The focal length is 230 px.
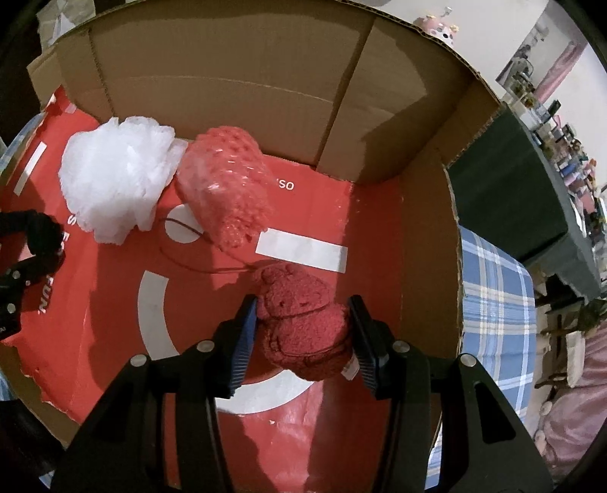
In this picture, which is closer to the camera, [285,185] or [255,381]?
[255,381]

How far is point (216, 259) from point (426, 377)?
13.7cm

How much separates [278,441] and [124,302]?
13.7cm

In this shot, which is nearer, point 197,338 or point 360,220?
point 197,338

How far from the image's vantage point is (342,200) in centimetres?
18.9

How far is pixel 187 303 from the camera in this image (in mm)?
133

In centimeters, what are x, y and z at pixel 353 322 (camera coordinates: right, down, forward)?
(2.3, 3.6, 9.7)

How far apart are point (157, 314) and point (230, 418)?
8.1 cm

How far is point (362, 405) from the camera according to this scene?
115mm

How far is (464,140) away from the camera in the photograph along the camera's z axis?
0.337 ft

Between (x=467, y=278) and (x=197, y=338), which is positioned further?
(x=467, y=278)

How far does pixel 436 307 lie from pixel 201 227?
15.5 cm

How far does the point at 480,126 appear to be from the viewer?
8.7cm

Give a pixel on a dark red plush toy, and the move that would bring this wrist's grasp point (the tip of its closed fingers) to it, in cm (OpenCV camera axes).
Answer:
(304, 326), offset (0.0, -0.1, -3.6)

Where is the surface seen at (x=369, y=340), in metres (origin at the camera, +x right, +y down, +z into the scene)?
(0.025, 0.037, 0.080)

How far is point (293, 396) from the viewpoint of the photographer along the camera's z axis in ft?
0.408

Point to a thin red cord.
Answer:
[222, 270]

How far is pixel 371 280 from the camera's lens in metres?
0.156

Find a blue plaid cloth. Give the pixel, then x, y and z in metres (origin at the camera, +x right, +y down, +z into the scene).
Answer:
(497,303), at (0.220, 0.070, 0.188)

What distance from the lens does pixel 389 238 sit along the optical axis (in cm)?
16.2
